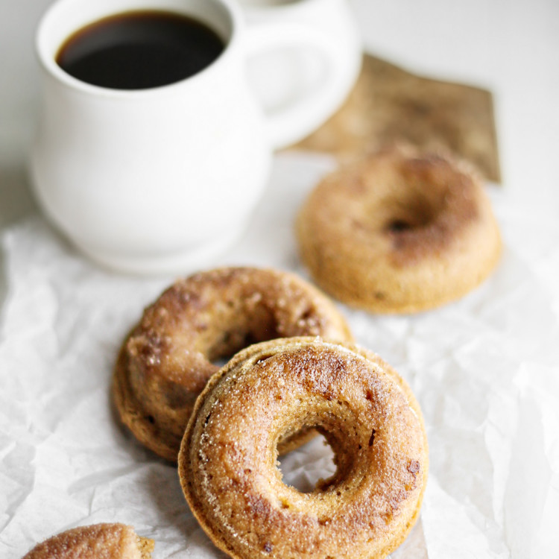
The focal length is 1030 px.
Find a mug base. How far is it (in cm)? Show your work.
Location: (163, 259)
Endpoints: (84, 255), (236, 240)
Size in pixels = sqrt((236 - 84)^2 + (255 - 240)^2) = 153 px
Actual size ≈ 6.5 cm
Distance from the camera = focal length * actual size / size in pixels = 1030 * 6.5 / 153 = 43.8 cm
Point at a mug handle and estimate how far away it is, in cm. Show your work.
Location: (308, 101)
Endpoints: (291, 22), (307, 134)
Size in pixels = sqrt((307 - 291)^2 + (134 - 22)^2) = 113 px
Actual size ≈ 4.9 cm
Distance from the camera = focal length * actual size / size in pixels = 1030 * 4.9 / 113 = 44.7 cm
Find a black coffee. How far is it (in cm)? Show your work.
Location: (139, 51)
Endpoints: (56, 58), (223, 43)
Size in pixels = sqrt((223 - 56)^2 + (58 - 43)^2) = 168 px
Actual size ≈ 6.6 cm
Distance from the camera = focal length * actual size / size in pixels = 1030 * 6.6 / 168 = 40.5 cm
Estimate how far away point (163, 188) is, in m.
0.404
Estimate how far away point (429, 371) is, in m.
0.412
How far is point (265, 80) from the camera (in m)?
0.464
